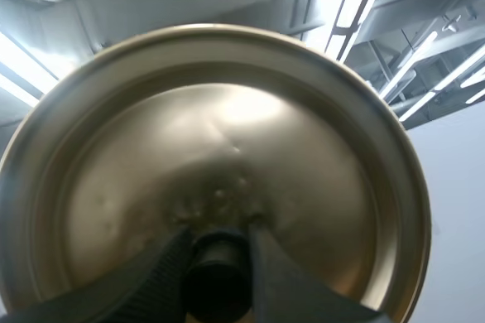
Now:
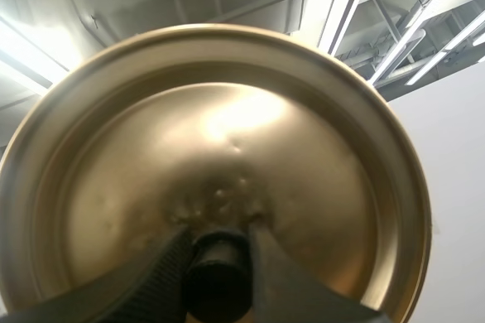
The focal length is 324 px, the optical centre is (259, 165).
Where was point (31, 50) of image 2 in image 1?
[40, 73]
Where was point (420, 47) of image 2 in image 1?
[411, 86]
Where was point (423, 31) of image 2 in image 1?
[414, 72]
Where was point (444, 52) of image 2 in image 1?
[434, 92]
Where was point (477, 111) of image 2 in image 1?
[448, 155]
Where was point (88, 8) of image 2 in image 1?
[99, 37]
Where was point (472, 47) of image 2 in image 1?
[459, 89]
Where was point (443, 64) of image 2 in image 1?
[433, 103]
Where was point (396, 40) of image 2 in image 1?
[388, 79]
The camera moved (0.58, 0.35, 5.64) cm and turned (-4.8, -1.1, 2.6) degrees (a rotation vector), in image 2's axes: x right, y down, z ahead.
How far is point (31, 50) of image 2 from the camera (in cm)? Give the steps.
Match in image 1: (40, 73)
Lens distortion: small
With the camera's turn undone = (40, 73) rotated by (4.8, 1.1, -2.6) degrees = (39, 54)
Disparity in x = 39 − 31 = 8 px, too small to triangulate
Depth by eye ≈ 162.0 cm
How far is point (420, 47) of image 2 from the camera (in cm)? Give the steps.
Match in image 1: (411, 86)
Lens distortion: small
With the camera's turn undone = (411, 86) rotated by (4.8, 1.1, -2.6) degrees = (418, 48)
Disparity in x = 418 − 420 = -2 px, too small to triangulate
Depth by eye ≈ 415.2 cm
